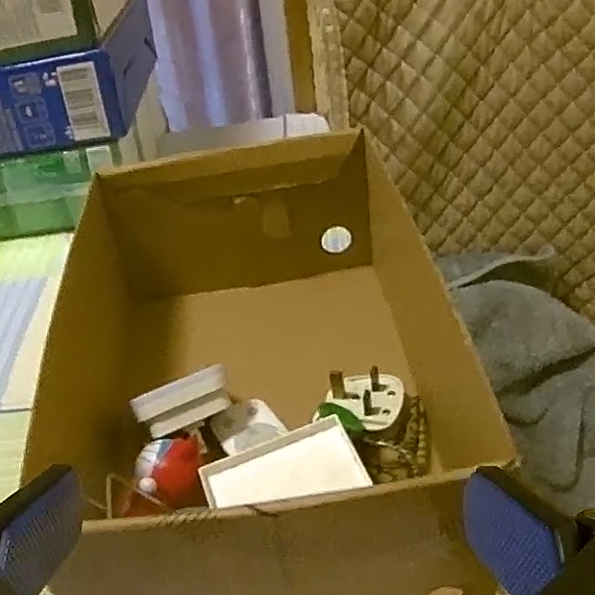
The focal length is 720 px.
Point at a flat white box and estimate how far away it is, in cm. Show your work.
Location: (286, 472)
Endpoints: (201, 476), (356, 450)
Apparent size = √((356 - 201)² + (476 - 450)²) = 157 px
True size ≈ 9.0 cm
Distance = focal length · true size / apparent size = 720 · 9.0 / 157 = 41.3 cm
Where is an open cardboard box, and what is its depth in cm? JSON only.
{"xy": [238, 573], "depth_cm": 29.8}
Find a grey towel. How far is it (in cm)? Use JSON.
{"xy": [546, 371], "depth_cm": 80.0}
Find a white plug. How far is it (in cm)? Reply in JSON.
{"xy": [373, 400], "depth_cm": 45.8}
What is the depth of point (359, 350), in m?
0.534
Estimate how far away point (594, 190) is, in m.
0.863
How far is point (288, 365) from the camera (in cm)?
53.4
